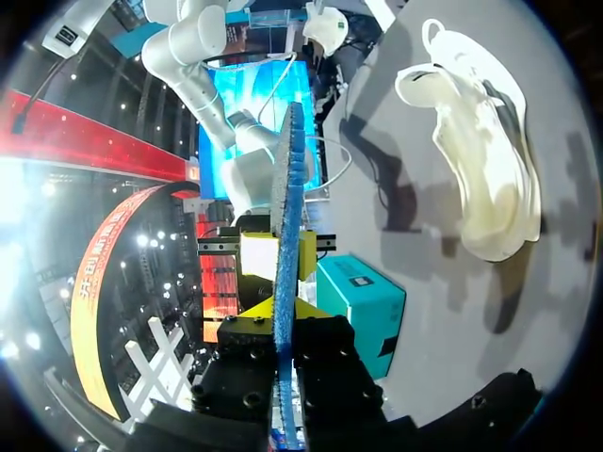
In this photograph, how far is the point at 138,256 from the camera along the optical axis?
388.3cm

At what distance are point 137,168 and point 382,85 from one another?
4.87 metres

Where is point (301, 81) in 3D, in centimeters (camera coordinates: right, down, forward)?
(9.1, -193.1, 217.0)

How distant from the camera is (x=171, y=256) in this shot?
5264 millimetres

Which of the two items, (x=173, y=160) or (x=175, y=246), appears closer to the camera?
(x=173, y=160)

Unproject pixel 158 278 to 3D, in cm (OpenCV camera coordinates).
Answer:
(-388.7, 150.7, 458.3)

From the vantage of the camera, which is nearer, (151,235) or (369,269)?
(369,269)

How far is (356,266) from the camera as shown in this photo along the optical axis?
597mm

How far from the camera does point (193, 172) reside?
221.61 inches

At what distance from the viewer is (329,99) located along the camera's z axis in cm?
269.2

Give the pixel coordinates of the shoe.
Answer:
(480, 180)

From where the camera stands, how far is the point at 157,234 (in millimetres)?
4714

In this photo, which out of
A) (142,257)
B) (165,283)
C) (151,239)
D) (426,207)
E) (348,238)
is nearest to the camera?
(426,207)

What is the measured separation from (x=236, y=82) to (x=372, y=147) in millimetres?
2439

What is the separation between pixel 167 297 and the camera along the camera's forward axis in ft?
15.78

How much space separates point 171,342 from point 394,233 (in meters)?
6.19

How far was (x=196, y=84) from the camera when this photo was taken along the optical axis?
14.46 inches

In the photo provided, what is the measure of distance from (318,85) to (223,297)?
6442 millimetres
